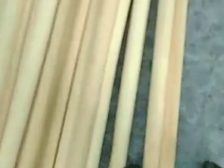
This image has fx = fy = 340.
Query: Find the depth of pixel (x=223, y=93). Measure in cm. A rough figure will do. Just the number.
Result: 13
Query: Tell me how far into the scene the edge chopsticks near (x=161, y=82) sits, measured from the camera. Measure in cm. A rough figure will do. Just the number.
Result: 13
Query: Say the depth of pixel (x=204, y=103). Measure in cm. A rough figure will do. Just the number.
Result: 13
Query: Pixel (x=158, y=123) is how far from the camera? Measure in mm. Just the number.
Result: 128
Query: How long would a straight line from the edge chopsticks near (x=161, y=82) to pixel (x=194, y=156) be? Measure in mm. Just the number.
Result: 32
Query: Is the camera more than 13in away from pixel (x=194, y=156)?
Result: no
